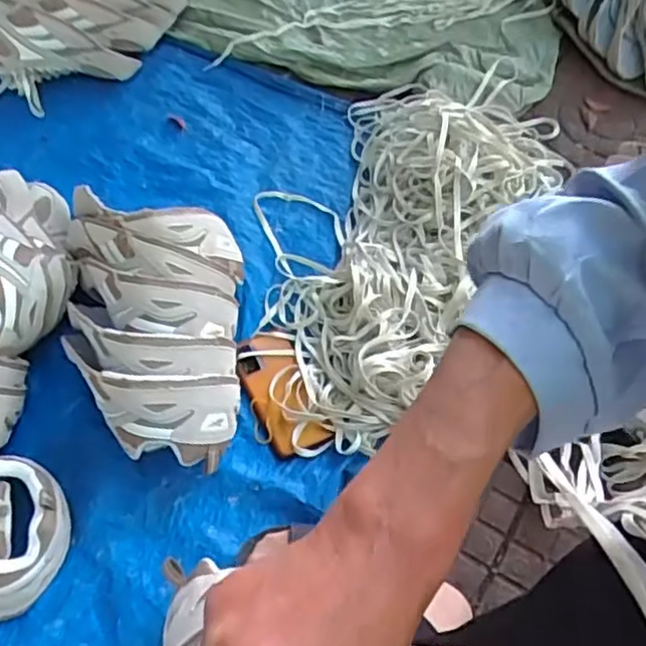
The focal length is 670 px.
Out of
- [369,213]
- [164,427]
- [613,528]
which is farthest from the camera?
[369,213]

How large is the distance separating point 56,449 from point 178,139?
1.716 feet

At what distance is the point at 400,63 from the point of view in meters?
1.096

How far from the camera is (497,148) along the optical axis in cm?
91.1

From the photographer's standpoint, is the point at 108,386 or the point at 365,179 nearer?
the point at 108,386

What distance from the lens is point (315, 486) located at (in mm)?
742

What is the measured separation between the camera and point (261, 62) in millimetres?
1107

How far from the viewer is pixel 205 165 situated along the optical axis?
1009 millimetres

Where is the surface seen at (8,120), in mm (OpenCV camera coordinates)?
(-485, -313, 1038)

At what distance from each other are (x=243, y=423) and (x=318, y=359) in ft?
0.398

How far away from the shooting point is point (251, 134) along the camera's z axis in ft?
3.453

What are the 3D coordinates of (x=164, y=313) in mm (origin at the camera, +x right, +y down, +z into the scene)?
(-166, -9, 706)

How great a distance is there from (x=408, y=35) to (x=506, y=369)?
40.22 inches

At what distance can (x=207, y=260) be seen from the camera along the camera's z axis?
768mm

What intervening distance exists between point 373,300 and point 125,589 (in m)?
0.411

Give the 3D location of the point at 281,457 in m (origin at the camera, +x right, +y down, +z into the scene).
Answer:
(-0.047, 0.152, 0.764)

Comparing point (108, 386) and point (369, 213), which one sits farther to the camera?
point (369, 213)

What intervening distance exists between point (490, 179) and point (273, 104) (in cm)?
38.8

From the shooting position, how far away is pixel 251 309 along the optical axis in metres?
0.881

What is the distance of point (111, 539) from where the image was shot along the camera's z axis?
710mm

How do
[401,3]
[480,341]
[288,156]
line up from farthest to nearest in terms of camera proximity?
[401,3]
[288,156]
[480,341]

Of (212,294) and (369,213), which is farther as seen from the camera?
(369,213)

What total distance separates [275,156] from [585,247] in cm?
78.5
